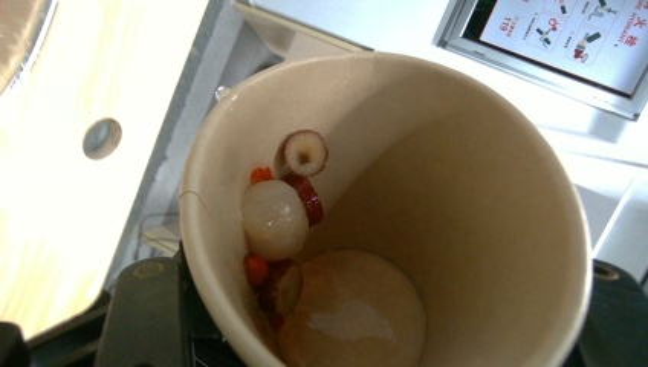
Query: Let me know the depth of point <520, 35>. (in m) Digits only.
Result: 1.296
Query: How much distance separates the camera from point <138, 58> in m? Digits only.
Result: 0.356
Query: Depth estimate for point <570, 152>, please. (in m) Digits only.
Result: 1.455
